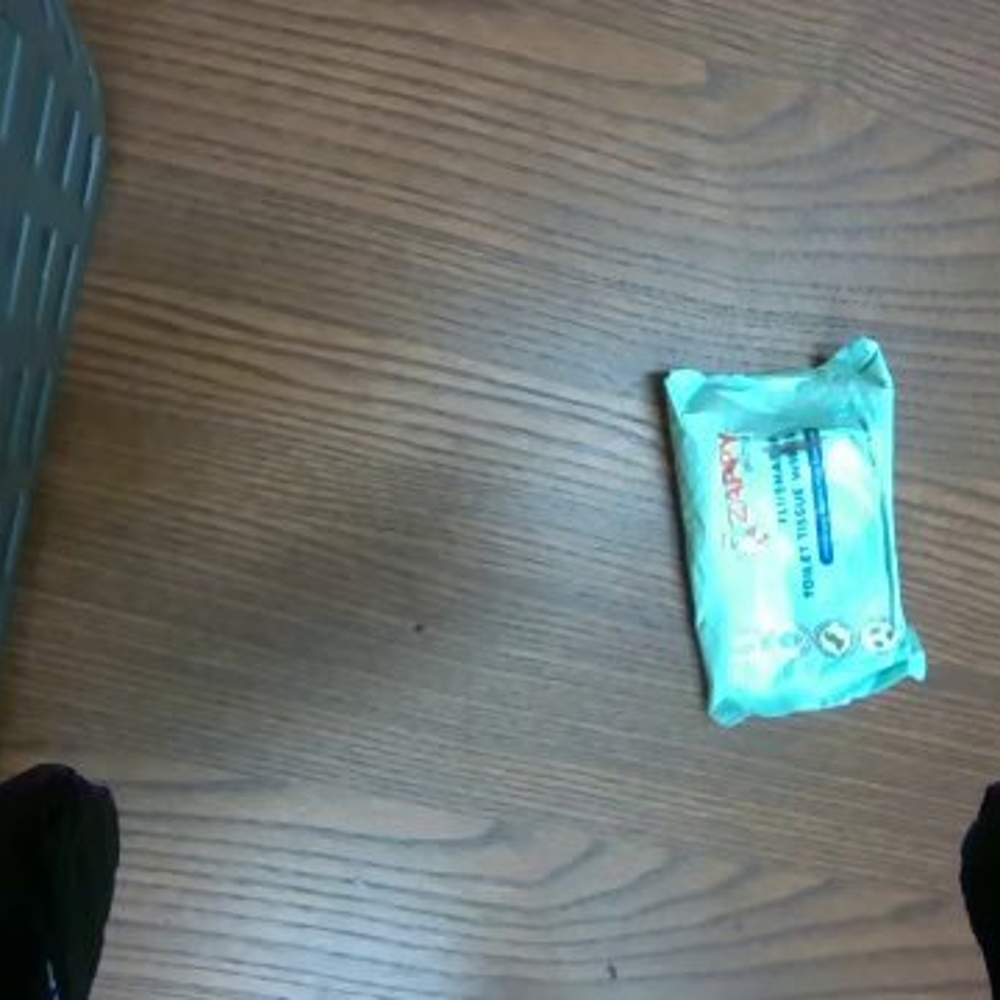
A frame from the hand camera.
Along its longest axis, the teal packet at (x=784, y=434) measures 4.7 in.
